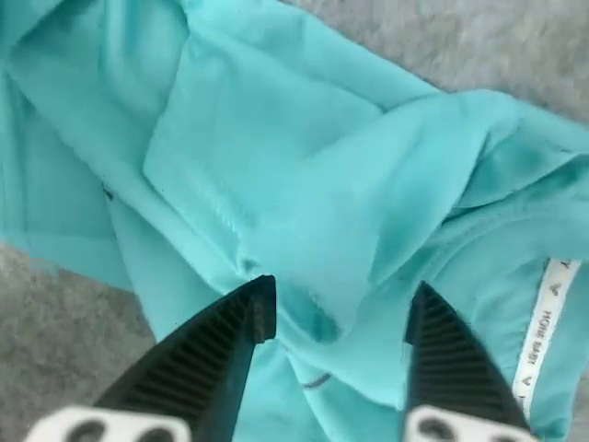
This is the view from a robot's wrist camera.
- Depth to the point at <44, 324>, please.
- 18.0 centimetres
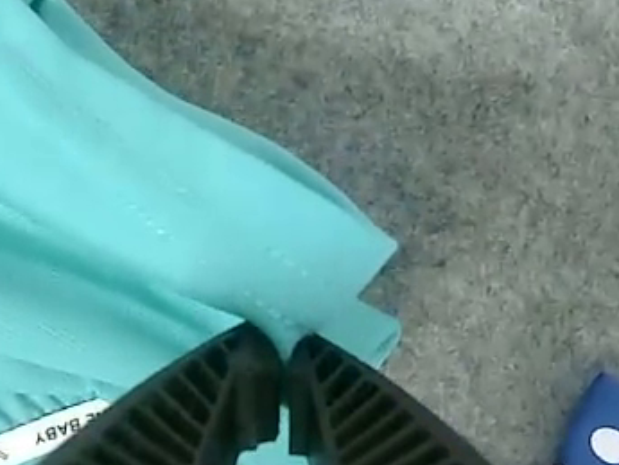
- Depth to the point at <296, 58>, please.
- 23.2 centimetres
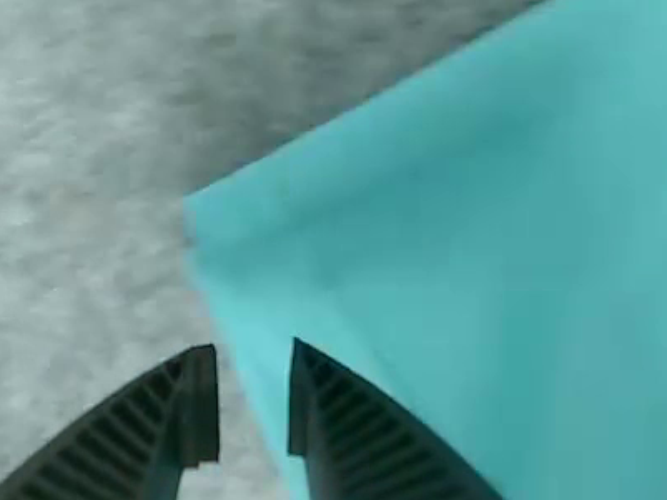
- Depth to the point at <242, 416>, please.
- 16.0 centimetres
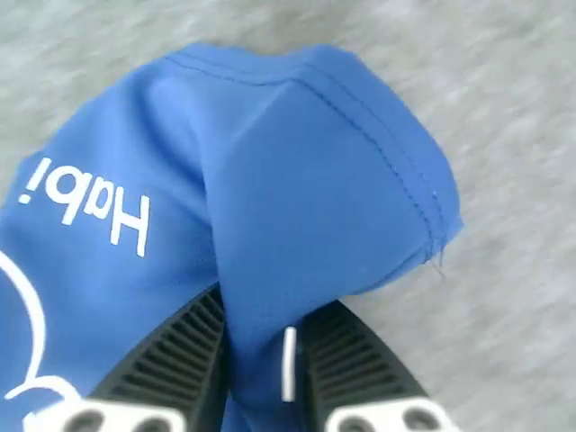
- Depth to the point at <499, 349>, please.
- 16.9 centimetres
